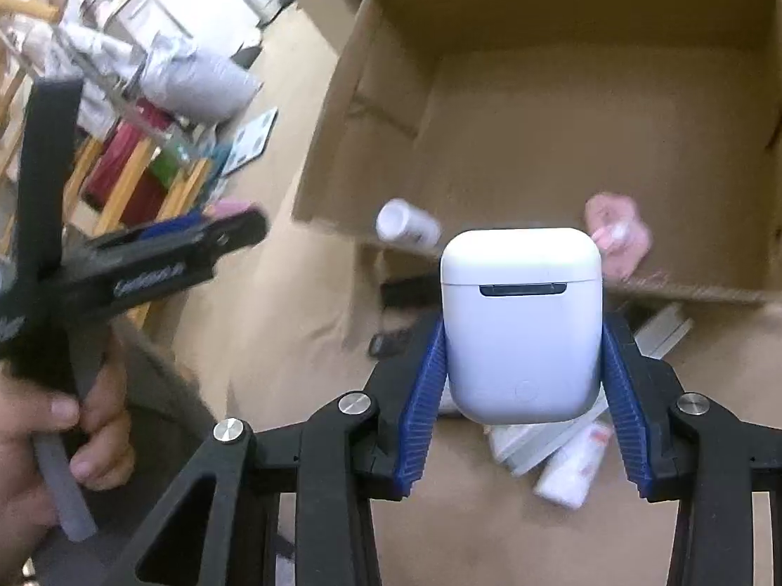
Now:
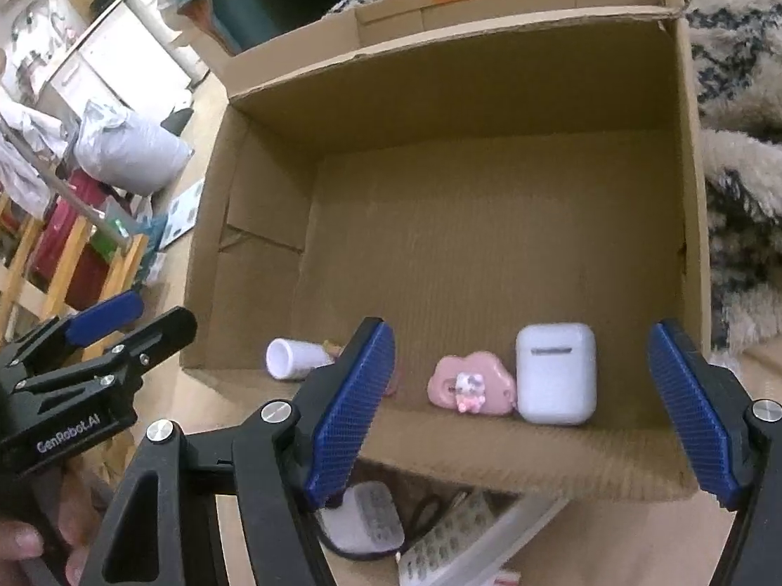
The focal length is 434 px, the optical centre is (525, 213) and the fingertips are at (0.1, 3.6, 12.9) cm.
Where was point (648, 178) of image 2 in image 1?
[741, 87]
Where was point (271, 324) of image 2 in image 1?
[385, 193]
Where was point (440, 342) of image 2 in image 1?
[554, 214]
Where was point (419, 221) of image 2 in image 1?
[533, 113]
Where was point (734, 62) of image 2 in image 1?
out of view
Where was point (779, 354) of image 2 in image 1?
out of view
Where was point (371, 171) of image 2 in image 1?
[492, 67]
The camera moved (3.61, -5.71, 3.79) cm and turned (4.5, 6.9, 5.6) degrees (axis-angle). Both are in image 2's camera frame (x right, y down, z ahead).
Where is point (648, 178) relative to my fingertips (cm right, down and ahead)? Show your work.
In image 1: (741, 87)
Lens distortion: too large to triangulate
Estimated depth ≈ 25.0 cm
Right of the camera ≈ 7.3 cm
Down from the camera ≈ -2.1 cm
Offset = (right, down, depth) − fingertips = (7.3, -2.1, 25.0) − (0.1, 3.6, 12.9) = (7.2, -5.7, 12.1) cm
If I closed now, would that point be between the fingertips? no
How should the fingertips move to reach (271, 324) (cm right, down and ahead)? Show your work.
In image 1: (385, 193)
Lens distortion: too large to triangulate
Estimated depth ≈ 27.5 cm
Right of the camera ≈ -18.9 cm
Down from the camera ≈ 8.3 cm
Offset = (right, down, depth) − fingertips = (-18.9, 8.3, 27.5) − (0.1, 3.6, 12.9) = (-19.0, 4.7, 14.6) cm
If I closed now, would that point be between the fingertips? no
